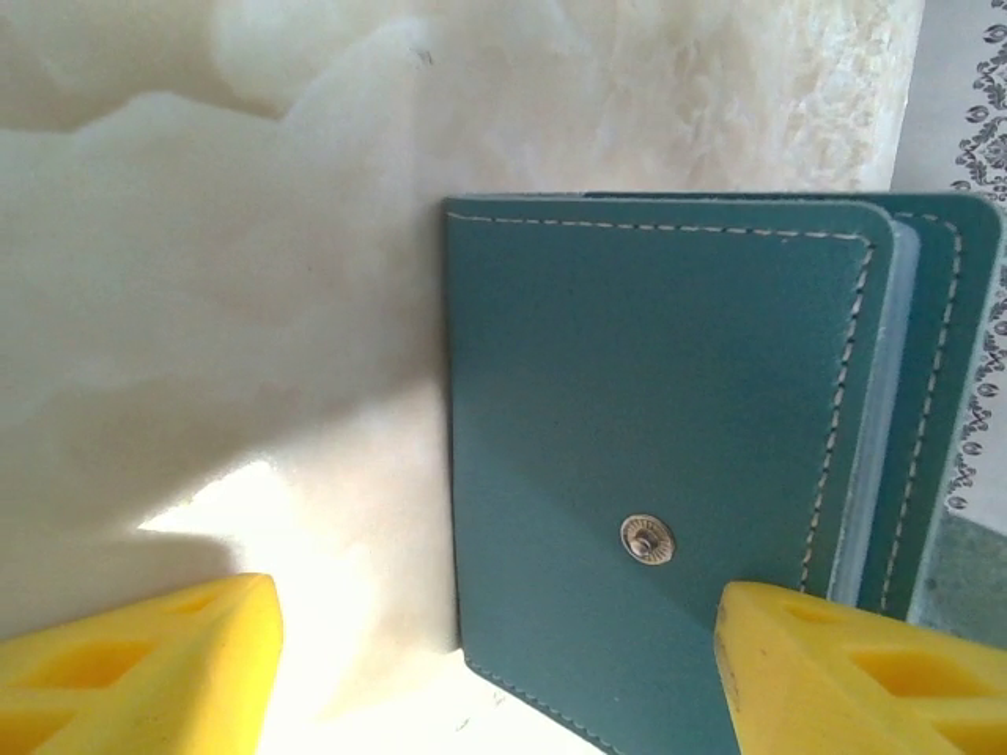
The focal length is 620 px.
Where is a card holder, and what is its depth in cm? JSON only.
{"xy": [697, 381], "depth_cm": 8.7}
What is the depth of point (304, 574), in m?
0.105
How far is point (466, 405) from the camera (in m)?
0.120
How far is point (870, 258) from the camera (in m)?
0.070
